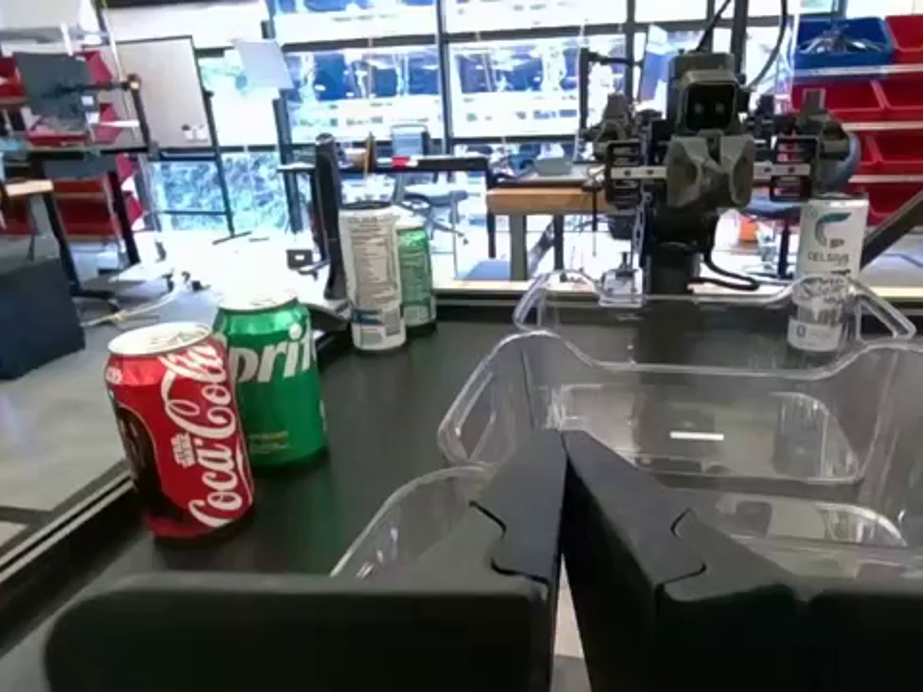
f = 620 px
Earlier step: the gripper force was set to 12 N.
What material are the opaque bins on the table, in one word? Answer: Transparent
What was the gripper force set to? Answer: It was 12 N.
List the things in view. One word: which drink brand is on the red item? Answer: Coca-Cola
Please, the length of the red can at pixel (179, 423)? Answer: Approximately 4.9 in
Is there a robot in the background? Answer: Yes, a robot stands behind the table.
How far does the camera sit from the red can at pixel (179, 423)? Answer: Approximately 13.7 in
